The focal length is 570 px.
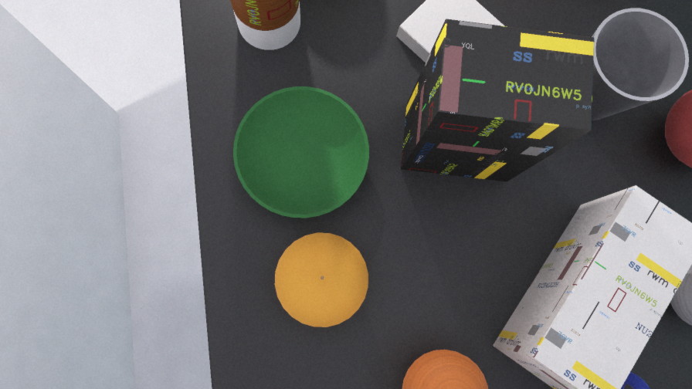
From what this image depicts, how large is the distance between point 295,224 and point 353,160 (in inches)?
3.06

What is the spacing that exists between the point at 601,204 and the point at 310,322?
26.1 cm

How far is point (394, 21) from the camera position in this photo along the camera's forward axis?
0.556m

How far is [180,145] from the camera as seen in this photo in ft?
3.882

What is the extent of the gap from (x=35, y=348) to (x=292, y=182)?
0.457m

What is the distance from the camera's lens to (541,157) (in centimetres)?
44.0

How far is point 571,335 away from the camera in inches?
16.38

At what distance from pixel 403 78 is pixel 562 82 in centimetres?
19.7

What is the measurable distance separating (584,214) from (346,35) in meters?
0.273

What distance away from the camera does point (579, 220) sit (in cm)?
50.7

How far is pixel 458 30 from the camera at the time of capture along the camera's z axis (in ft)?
1.230

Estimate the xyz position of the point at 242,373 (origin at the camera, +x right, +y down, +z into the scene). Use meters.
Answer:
(-0.089, 0.153, 0.491)

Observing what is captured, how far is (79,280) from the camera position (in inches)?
35.11

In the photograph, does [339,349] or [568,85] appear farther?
[339,349]

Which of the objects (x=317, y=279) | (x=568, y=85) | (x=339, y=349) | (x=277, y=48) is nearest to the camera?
(x=568, y=85)

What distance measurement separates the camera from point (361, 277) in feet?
1.489

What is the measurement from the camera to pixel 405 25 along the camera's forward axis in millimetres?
532

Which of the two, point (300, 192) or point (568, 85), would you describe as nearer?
point (568, 85)

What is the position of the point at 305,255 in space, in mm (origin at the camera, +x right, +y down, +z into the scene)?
(-32, 47, 446)

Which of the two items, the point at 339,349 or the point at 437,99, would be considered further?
the point at 339,349

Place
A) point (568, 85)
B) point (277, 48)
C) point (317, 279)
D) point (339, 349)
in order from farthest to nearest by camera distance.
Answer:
point (277, 48) > point (339, 349) > point (317, 279) > point (568, 85)

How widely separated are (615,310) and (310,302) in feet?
0.742

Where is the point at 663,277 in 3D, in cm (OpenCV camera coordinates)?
(23.6, 6.2, 42.7)
